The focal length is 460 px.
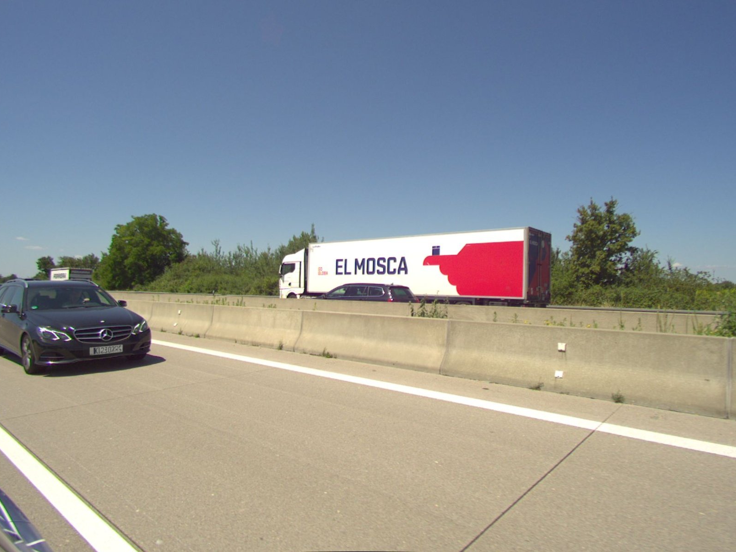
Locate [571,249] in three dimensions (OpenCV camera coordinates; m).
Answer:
(7.80, -0.99, 17.75)

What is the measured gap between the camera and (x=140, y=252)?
71.8 meters

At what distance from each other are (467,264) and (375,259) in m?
5.41

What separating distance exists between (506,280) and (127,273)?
70.2 metres

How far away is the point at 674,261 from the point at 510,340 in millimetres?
29987

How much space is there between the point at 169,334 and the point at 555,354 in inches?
415

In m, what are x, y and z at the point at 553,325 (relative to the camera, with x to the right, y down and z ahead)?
(3.03, 0.79, 7.56)

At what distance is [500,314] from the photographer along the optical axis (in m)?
9.10

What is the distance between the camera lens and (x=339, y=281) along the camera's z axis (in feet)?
84.7

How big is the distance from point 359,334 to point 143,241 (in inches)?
2918

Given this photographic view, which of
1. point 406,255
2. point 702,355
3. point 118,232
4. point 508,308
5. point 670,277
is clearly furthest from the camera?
point 118,232

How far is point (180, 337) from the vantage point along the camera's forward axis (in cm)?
1206

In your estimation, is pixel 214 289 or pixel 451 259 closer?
pixel 451 259

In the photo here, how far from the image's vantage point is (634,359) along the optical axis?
560 centimetres

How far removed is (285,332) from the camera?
981 centimetres

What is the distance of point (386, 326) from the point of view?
811 centimetres

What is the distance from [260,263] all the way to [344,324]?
54.2 meters

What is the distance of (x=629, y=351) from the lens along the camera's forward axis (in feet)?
18.4

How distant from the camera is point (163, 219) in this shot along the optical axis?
76307mm

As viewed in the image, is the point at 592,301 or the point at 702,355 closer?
the point at 702,355

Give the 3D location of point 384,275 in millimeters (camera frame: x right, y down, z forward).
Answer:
(870, -34, 23682)

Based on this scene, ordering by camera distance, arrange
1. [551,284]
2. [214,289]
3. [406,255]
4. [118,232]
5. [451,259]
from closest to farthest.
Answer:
[551,284], [451,259], [406,255], [214,289], [118,232]

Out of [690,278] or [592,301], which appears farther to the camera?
[690,278]
